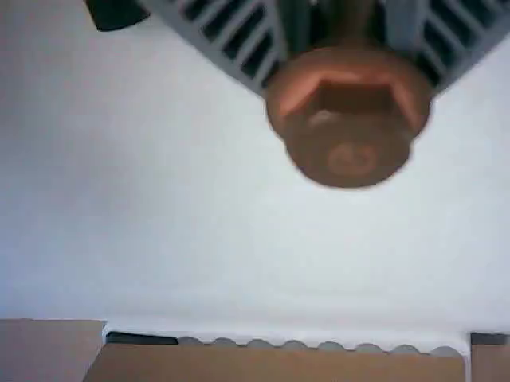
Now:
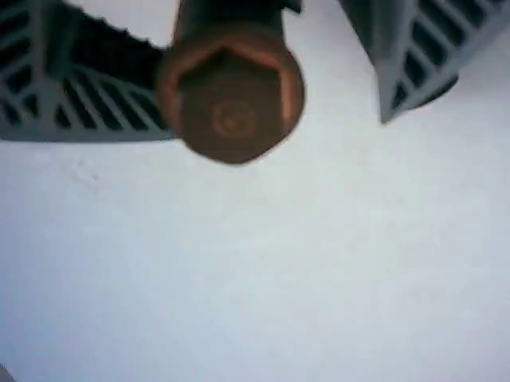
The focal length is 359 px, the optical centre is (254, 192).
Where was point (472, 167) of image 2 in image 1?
out of view
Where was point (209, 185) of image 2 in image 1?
[338, 244]
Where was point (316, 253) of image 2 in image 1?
[433, 322]
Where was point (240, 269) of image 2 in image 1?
[359, 322]
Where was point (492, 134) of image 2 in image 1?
out of view
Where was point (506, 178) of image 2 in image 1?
out of view
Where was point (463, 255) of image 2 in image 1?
out of view
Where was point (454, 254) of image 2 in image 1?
out of view
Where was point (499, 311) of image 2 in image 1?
out of view
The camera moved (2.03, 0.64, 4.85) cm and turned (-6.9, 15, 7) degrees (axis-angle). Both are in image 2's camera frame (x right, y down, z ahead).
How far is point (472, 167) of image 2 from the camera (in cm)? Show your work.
In image 1: out of view, so can't triangulate
Depth ~ 28.8 cm
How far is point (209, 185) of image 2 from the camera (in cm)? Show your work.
In image 1: (338, 244)
Lens distortion: small
Without the rotation = (338, 244) rotated by (6.9, -15, -7) degrees = (245, 195)
Parallax in x = 245 - 209 = 36 px
Pixels from centre = 245 - 254 = -9 px
Depth = (focal length * move right - pixels from centre * move ahead) / parallax = (359 * 2.03 - (-9) * 4.85) / 36 = (728.77 - (-43.65)) / 36 = 772.42 / 36 = 21.5 cm
